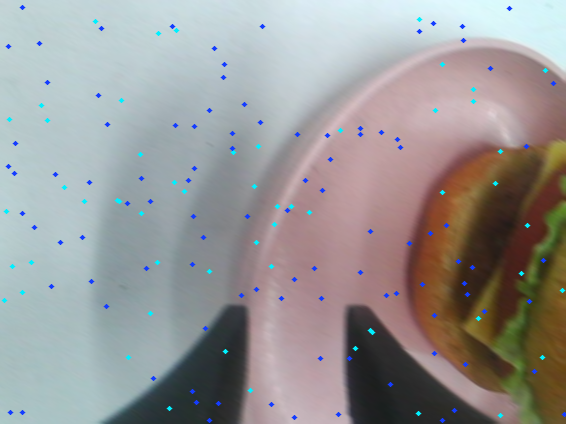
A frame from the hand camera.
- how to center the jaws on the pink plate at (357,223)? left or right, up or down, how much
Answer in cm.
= right by 2.4, up by 0.3
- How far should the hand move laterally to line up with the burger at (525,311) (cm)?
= right by 7.1
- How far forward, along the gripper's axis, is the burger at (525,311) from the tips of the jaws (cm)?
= 2.8
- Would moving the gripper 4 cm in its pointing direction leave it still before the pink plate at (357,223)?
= yes
